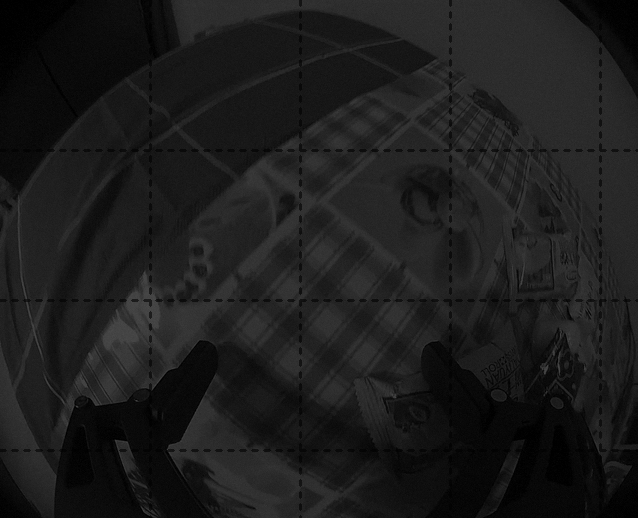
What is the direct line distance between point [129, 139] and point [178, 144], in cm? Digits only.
5.9
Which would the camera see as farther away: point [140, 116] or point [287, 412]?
point [140, 116]
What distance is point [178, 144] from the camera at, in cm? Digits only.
14.1
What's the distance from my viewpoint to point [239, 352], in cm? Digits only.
11.5
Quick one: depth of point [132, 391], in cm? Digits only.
10.0
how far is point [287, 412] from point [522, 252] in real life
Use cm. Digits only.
17.7
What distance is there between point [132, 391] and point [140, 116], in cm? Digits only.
22.4
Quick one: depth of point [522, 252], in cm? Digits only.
12.4
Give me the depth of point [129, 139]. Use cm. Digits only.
13.7
